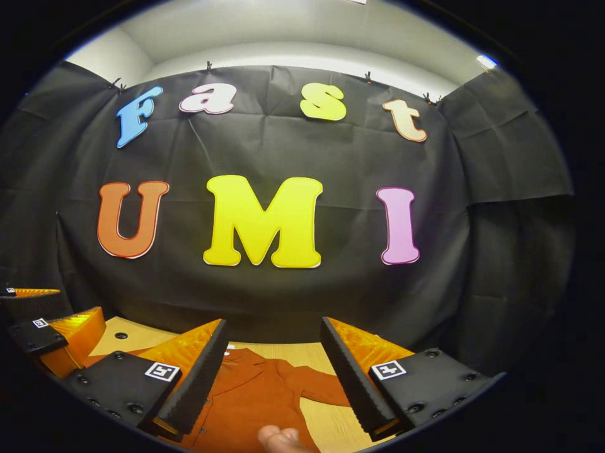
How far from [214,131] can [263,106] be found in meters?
0.134

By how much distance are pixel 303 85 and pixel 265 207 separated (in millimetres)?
378

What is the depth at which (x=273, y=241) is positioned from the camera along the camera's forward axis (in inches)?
16.25

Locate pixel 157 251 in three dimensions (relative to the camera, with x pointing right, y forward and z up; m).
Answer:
(-0.313, 0.353, -0.061)

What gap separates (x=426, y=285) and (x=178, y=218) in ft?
2.282

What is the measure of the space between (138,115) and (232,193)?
32.6 cm

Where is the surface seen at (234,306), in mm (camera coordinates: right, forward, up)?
(-145, 397, -203)

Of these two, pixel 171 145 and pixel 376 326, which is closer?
pixel 171 145

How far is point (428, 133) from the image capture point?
49.9 centimetres

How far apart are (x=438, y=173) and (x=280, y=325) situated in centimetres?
65.8

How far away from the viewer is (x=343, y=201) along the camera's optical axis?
44.8 cm

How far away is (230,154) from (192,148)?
0.091 metres

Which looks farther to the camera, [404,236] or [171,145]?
[404,236]

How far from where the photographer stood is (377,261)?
468 mm

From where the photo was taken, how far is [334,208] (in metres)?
0.443

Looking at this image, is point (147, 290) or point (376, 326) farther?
point (376, 326)

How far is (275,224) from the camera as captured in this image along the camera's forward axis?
41.4 cm

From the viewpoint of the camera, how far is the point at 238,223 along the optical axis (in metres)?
0.397

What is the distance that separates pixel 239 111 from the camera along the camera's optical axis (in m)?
0.373

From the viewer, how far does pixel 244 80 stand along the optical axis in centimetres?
33.3

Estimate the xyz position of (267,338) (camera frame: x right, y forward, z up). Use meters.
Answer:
(-0.076, 0.420, -0.311)
